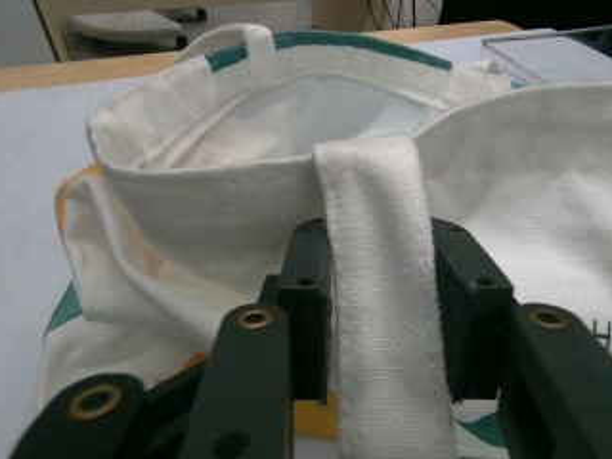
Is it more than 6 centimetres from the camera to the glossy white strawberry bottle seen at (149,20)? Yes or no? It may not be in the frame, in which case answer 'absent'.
absent
Do you think pixel (370,165) or pixel (565,104) is closer to the camera?
pixel (370,165)
distance camera pixel (20,62)
In cm, please. Number only.
123
